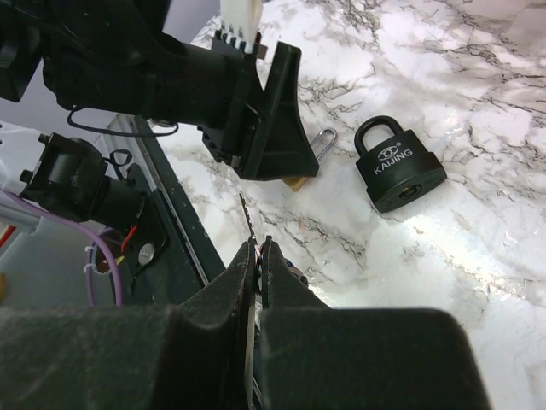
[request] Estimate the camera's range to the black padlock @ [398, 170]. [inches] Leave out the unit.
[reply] 9.9
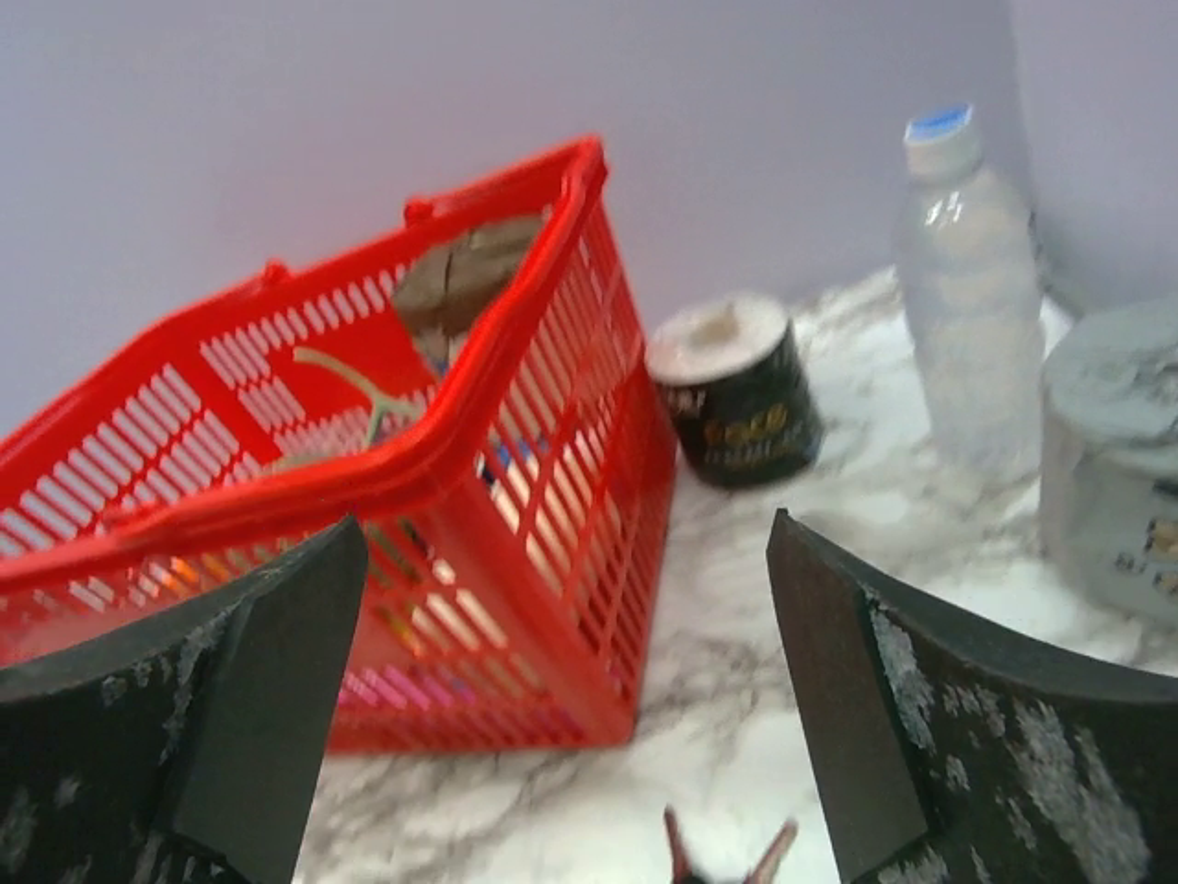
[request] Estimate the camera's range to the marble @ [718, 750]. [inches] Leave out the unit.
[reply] 14.3
